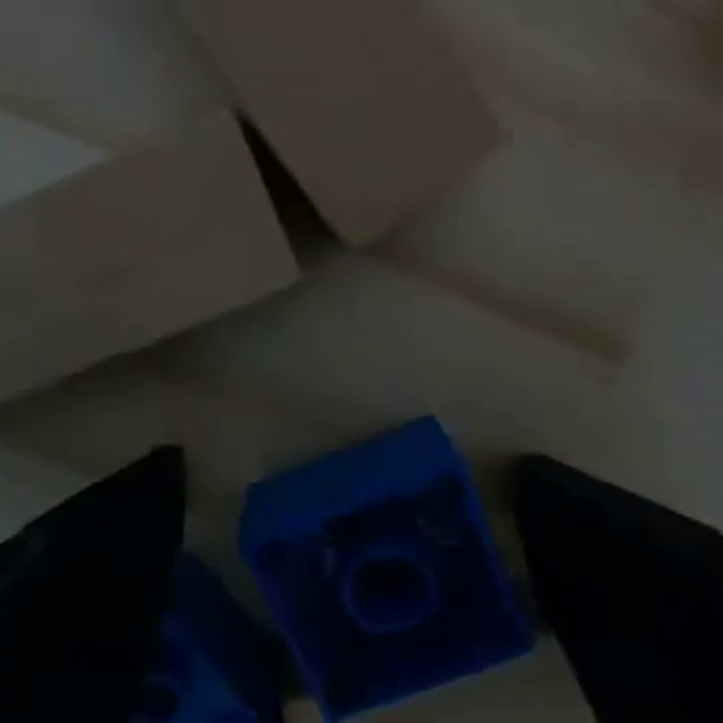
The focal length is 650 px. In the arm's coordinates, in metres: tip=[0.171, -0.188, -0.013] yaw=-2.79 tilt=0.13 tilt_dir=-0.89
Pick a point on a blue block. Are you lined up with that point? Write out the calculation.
Blue block: pixel (380, 567)
Where the gripper would land: (357, 475)
Offset right in the picture ≈ 0.003 m
Offset up in the picture ≈ -0.007 m
Picture right, in the arm's axes = (cos(yaw), sin(yaw)) = (cos(-2.79), sin(-2.79)) = (-0.939, -0.344)
Picture up, in the arm's axes = (-sin(yaw), cos(yaw)) = (0.344, -0.939)
Move = offset right × picture right + offset up × picture up = 0.003 × (-0.939, -0.344) + (-0.007) × (0.344, -0.939) = (-0.005, 0.006) m
Goal = tip + move = (0.171, -0.188) + (-0.005, 0.006) = (0.166, -0.182) m
Length of the move = √((-0.005)² + 0.006²) = 0.008 m
Lined up (within 0.02 m)? 0.008 < 0.02, so yes
